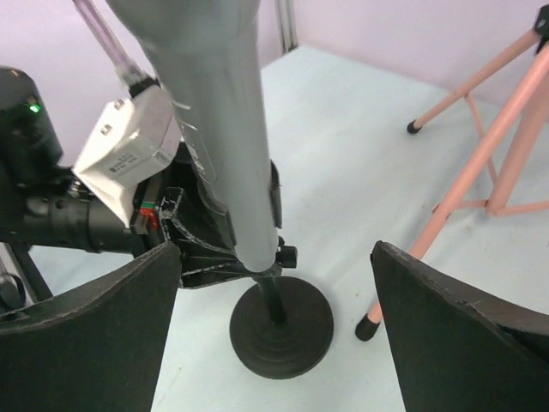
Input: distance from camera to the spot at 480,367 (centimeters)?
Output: around 7.1 centimeters
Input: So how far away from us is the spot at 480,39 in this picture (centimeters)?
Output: around 58.8 centimeters
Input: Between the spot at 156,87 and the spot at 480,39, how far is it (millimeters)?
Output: around 594 millimeters
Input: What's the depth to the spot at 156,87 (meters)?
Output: around 0.196 meters
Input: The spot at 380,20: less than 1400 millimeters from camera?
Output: yep
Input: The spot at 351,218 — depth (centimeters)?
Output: around 50.2 centimeters
